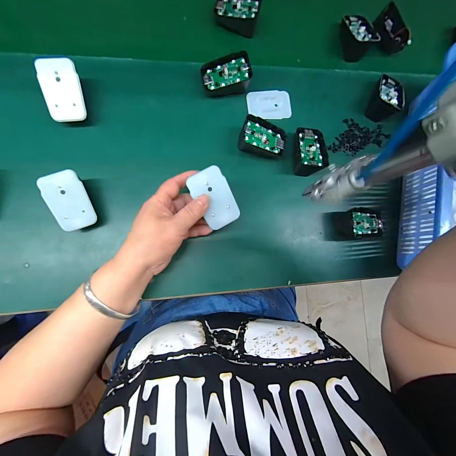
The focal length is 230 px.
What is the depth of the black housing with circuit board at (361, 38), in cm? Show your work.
Opposite edges: (356, 14), (356, 62)
True size ≈ 8.2 cm
Size in pixels = 62 − 14 = 48 px
Depth = focal length × true size / size in pixels = 230 × 8.2 / 48 = 39.3 cm
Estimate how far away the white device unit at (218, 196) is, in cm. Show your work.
Opposite edges: (199, 171), (228, 224)
True size ≈ 7.3 cm
Size in pixels = √((228 − 199)² + (224 − 171)²) = 60 px
Depth = focal length × true size / size in pixels = 230 × 7.3 / 60 = 28.0 cm
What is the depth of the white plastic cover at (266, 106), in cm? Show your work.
Opposite edges: (247, 105), (291, 105)
True size ≈ 7.0 cm
Size in pixels = 291 − 247 = 44 px
Depth = focal length × true size / size in pixels = 230 × 7.0 / 44 = 36.6 cm
